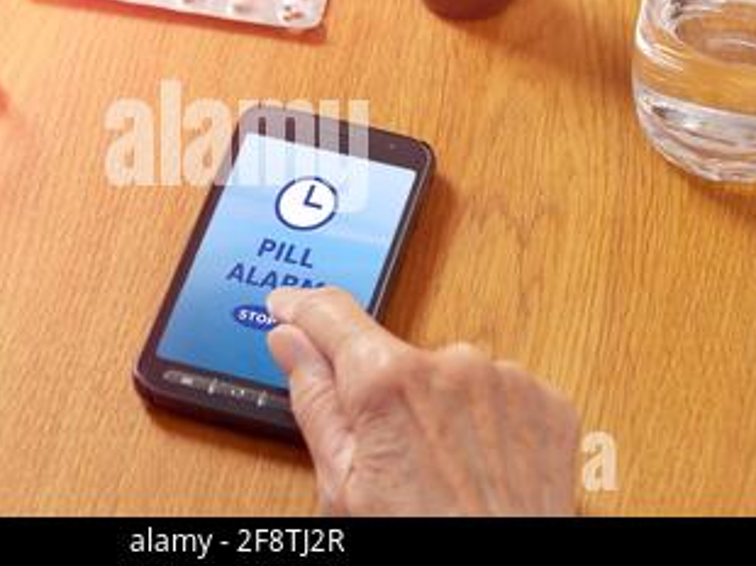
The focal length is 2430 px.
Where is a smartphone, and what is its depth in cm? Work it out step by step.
Position in the image: (271, 245)
Endpoints: (171, 408), (369, 128)
Size in pixels = √((369 − 171)² + (408 − 128)²) = 343 px
Physical size ≈ 12.4 cm
Depth = focal length × physical size ÷ size in pixels = 2430 × 12.4 ÷ 343 = 87.8 cm
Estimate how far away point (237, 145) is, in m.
0.905
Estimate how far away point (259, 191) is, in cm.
89.0
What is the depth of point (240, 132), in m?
0.908
